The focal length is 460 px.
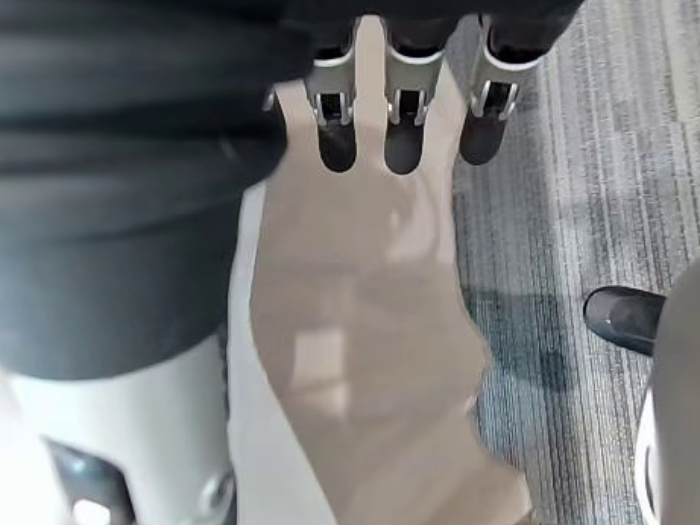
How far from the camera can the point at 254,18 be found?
52 mm

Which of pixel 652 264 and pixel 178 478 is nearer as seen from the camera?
pixel 178 478

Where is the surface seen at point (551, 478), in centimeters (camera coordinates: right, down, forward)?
(24.2, 25.9, 55.1)

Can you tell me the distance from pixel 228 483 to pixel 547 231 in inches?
21.99

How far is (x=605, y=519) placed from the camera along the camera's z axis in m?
0.530

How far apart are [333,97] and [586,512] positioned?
0.593m

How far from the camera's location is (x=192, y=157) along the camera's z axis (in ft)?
0.177

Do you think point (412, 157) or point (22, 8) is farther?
point (412, 157)

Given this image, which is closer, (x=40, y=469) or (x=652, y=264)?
(x=40, y=469)

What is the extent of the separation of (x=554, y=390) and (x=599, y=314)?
0.107 m

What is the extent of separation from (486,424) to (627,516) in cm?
17.8

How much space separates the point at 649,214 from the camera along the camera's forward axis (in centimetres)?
51.9

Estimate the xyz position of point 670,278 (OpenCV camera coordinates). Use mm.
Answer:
(358, 18, 508)

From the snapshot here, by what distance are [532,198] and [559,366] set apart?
20.9 cm

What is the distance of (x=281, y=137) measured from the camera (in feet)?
0.208

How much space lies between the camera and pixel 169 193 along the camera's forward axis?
53mm

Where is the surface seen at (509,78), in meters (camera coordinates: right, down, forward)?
(0.048, -0.056, 0.137)

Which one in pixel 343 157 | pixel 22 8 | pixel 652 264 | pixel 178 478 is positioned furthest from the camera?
pixel 652 264

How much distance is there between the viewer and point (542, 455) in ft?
1.822

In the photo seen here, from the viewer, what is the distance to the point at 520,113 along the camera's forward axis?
0.581m

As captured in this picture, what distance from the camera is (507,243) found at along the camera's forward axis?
58.0cm

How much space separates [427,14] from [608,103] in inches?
22.38

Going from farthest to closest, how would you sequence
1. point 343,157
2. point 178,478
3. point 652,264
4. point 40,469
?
point 652,264
point 343,157
point 40,469
point 178,478
